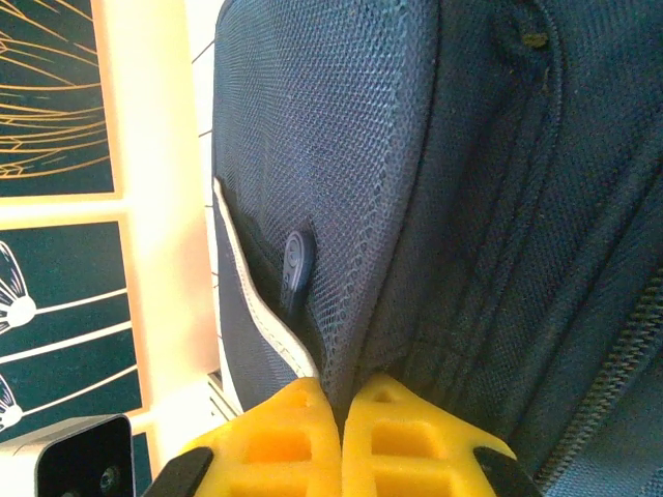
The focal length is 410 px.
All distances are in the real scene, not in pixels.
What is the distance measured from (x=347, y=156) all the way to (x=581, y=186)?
1.92 inches

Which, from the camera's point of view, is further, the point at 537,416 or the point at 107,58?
the point at 107,58

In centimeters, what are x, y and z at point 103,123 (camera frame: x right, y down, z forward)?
(-32.8, -18.6, 58.3)

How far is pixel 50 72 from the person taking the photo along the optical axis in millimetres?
546

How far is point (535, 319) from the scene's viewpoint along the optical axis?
0.300 feet

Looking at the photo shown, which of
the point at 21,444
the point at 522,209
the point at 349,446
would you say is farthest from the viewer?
the point at 21,444

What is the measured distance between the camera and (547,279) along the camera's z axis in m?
0.089

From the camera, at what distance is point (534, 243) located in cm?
8.8

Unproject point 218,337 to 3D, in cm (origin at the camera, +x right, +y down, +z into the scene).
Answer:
(-19.5, 14.5, 70.6)

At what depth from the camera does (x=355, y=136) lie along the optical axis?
3.39 inches

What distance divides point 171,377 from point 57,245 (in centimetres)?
27.0

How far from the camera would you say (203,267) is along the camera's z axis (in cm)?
67.5

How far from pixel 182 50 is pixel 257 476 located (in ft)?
2.290

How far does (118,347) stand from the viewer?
628 mm

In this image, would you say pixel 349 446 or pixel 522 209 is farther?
pixel 522 209

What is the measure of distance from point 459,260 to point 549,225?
2.0 cm

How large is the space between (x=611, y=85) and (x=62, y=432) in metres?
0.189

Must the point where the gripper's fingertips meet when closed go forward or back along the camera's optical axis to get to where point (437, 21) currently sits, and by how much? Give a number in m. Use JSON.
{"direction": "back", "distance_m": 0.025}

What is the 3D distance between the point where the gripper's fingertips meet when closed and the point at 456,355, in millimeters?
29

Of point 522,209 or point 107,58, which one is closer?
point 522,209

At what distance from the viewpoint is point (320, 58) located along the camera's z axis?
0.097 m

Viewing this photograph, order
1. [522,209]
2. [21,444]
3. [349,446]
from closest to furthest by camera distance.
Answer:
[349,446] → [522,209] → [21,444]

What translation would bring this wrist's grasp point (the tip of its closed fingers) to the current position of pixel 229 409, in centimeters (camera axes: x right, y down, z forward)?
(-16.1, 21.0, 54.3)

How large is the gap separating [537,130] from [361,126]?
0.036 m

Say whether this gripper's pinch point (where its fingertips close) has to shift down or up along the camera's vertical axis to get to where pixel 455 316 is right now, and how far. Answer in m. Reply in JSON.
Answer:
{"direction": "up", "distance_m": 0.020}

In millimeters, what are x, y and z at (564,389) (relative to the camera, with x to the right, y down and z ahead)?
(53, 31, 92)

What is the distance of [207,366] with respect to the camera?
2.313ft
